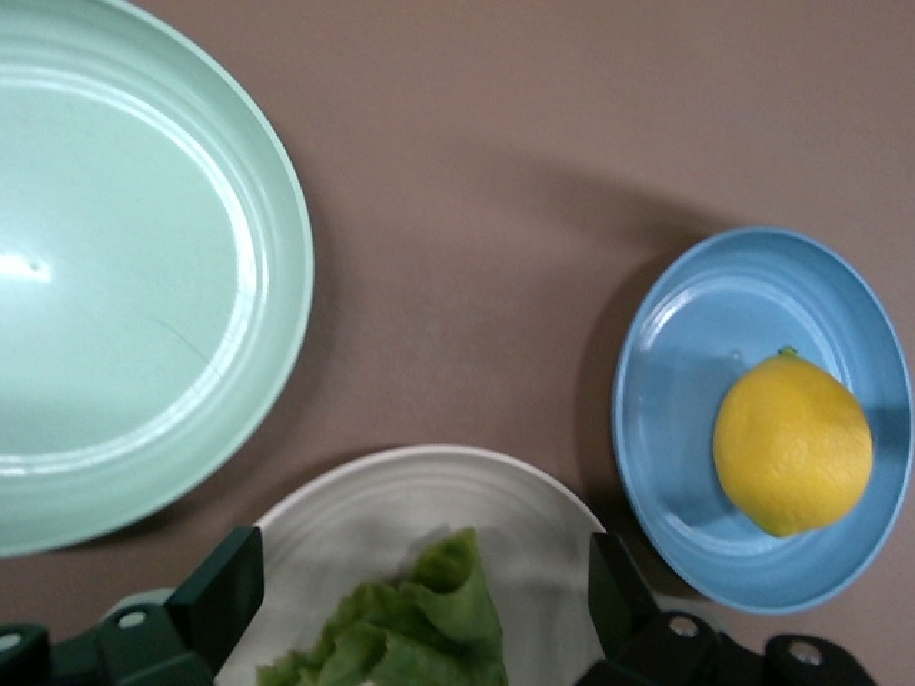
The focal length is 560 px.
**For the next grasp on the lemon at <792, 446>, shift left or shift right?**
right

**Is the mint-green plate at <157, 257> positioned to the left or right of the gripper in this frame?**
left

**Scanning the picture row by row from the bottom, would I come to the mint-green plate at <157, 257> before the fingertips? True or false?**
false

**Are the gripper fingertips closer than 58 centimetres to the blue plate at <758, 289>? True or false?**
true

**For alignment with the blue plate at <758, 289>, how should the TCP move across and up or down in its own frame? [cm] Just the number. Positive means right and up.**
[17.4, 8.3]

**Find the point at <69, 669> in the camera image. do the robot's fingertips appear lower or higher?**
higher

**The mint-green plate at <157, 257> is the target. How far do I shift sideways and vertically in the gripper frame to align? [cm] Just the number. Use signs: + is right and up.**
[-10.9, 9.3]

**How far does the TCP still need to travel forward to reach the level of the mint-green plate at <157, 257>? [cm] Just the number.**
5.9

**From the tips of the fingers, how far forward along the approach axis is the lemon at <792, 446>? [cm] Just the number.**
8.2

